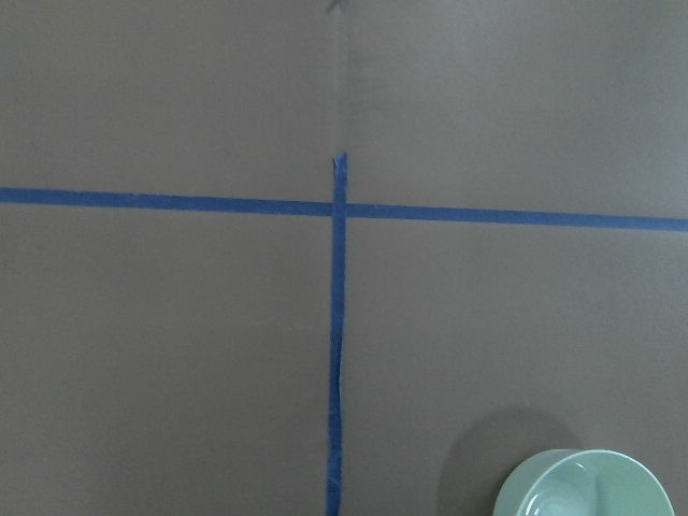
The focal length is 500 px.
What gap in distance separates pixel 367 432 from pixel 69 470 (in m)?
0.182

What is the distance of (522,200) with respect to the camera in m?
0.372

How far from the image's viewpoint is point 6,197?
303 millimetres

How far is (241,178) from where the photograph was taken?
0.333 metres

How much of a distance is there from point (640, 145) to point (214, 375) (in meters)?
0.367

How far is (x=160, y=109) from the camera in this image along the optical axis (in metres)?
0.327

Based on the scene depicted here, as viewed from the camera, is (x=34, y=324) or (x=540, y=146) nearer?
(x=34, y=324)

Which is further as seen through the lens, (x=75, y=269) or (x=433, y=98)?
(x=433, y=98)

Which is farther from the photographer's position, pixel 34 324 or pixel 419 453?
pixel 419 453

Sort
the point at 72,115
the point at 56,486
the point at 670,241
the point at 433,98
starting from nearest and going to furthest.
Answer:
the point at 56,486
the point at 72,115
the point at 433,98
the point at 670,241

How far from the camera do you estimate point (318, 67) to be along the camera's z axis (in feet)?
1.154

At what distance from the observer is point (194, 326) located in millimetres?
317

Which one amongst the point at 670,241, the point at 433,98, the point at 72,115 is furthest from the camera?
the point at 670,241

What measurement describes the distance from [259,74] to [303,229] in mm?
111

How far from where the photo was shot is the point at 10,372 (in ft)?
0.963

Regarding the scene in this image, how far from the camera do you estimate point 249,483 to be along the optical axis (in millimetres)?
314

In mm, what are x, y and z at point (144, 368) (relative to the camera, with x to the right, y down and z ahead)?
(-123, 66, 309)

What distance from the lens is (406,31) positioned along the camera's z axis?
0.368m

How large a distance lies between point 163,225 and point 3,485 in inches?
6.92

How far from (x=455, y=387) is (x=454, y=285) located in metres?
0.071

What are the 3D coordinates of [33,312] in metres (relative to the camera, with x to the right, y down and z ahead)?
(-0.187, 0.031, 0.300)

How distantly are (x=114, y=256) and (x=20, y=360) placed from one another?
0.080 metres

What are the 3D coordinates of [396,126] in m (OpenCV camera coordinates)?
(0.037, -0.096, 0.358)
